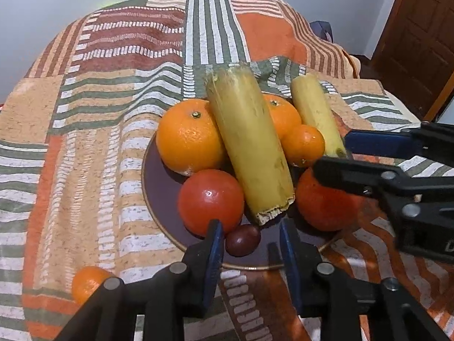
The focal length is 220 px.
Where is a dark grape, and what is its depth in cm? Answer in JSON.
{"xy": [242, 239], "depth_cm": 14.4}
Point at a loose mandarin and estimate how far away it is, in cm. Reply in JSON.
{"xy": [88, 284], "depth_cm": 10.5}
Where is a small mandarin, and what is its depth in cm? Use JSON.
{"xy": [302, 146], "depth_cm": 16.0}
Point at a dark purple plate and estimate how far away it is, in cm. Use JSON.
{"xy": [159, 188], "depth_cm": 17.1}
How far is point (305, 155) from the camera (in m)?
0.161
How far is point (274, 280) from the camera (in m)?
0.137
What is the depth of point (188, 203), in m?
0.138
